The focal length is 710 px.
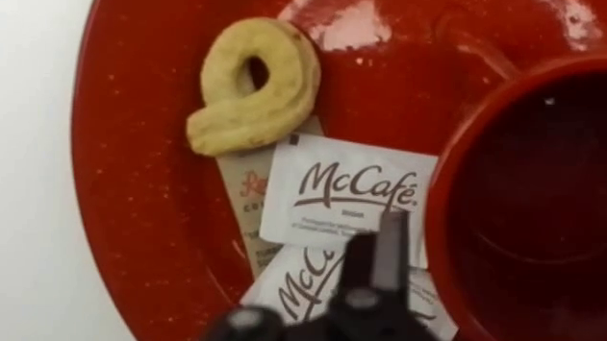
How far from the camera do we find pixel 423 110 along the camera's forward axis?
26.0 centimetres

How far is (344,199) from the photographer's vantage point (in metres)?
0.268

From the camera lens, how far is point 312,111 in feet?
0.881

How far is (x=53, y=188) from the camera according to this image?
300 mm

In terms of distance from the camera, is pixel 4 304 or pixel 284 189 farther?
pixel 4 304

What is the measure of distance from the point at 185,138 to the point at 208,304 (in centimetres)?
6.5

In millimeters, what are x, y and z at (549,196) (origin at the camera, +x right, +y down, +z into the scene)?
(87, 9, 241)

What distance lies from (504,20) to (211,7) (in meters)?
0.107

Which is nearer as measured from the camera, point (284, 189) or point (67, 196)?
point (284, 189)

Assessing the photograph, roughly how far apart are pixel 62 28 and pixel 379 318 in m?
0.215

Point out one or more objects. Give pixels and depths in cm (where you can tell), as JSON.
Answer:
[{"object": "red plate", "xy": [154, 49], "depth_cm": 27.1}, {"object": "ring-shaped snack", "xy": [258, 86]}, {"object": "red mug", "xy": [576, 184], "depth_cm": 23.8}]

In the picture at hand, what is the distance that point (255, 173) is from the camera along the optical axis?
0.906 feet

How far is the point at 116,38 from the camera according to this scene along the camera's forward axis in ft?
0.889

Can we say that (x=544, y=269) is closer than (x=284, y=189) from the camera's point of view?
Yes

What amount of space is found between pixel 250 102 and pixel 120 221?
2.79 inches

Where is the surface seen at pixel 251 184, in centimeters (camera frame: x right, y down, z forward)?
(-1.9, 0.6, 27.7)

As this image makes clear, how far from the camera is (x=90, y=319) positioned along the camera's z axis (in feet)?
1.006

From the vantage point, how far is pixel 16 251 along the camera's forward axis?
0.308 meters
